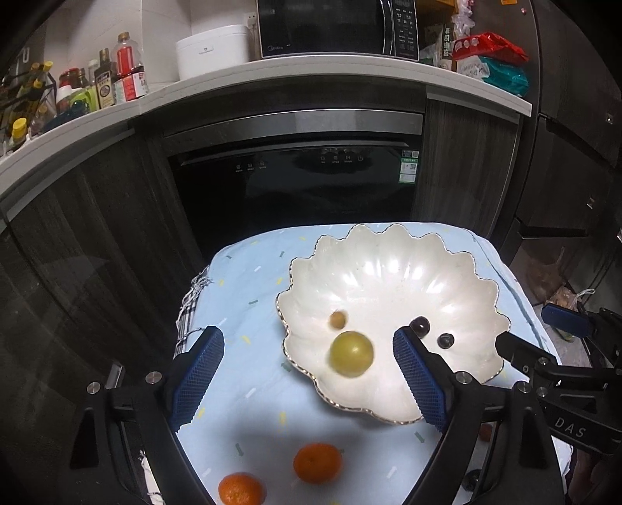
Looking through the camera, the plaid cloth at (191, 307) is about 33.2 cm away.
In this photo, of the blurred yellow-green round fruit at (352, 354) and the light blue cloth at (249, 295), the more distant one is the light blue cloth.
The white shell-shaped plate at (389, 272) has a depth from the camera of 34.9 cm.
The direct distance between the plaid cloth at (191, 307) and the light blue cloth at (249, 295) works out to 9.5 cm.
